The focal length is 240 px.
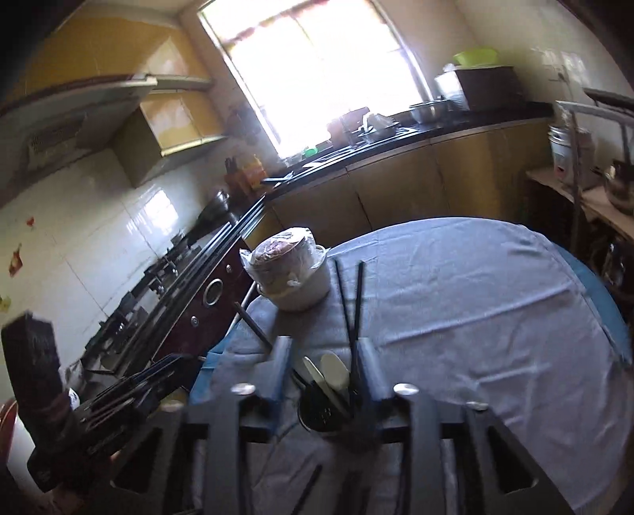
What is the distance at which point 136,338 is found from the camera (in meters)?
0.461

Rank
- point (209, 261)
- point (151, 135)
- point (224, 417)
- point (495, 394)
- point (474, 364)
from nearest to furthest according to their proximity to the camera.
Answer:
point (224, 417) < point (495, 394) < point (474, 364) < point (209, 261) < point (151, 135)

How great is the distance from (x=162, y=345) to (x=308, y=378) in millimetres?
428

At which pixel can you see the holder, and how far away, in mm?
[323,412], 249 mm

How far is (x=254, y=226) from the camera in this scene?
1.020 meters

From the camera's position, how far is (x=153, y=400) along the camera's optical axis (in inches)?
4.70

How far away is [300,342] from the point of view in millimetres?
483

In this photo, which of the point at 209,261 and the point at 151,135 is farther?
the point at 151,135

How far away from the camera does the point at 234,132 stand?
1.448 metres

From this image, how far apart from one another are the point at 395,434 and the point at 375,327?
1.219 ft

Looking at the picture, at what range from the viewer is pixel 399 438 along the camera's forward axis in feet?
0.214

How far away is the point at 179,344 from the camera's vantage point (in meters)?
0.529

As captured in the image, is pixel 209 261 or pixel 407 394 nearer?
pixel 407 394

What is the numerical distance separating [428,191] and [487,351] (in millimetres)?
975

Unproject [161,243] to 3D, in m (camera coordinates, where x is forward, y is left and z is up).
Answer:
(1.121, 0.882, 0.198)

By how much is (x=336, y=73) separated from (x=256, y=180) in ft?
3.198

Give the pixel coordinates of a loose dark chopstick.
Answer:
(307,489)

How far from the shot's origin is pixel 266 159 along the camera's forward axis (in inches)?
62.01

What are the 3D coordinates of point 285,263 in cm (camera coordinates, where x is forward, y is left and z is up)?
(49.0, 7.2, 3.3)
